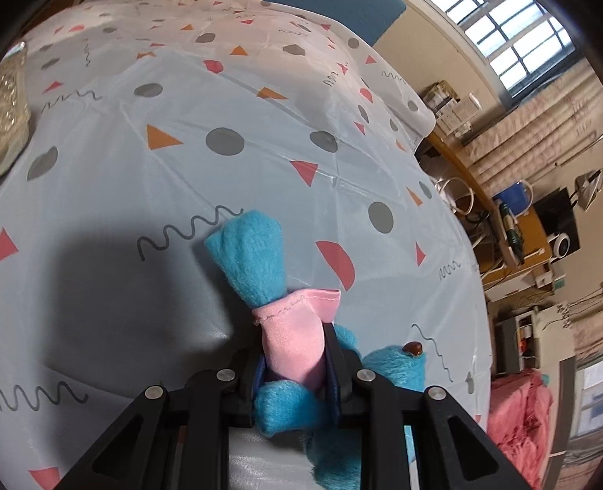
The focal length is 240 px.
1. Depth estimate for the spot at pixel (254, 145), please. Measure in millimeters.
approx. 179mm
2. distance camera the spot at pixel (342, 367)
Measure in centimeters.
approx. 8.0cm
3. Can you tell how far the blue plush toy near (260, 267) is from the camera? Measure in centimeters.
approx. 10.4cm
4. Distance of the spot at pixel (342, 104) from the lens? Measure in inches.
approx. 10.5in
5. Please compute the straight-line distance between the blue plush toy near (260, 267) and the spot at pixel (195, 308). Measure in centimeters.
approx. 4.1cm
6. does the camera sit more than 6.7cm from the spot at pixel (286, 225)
yes
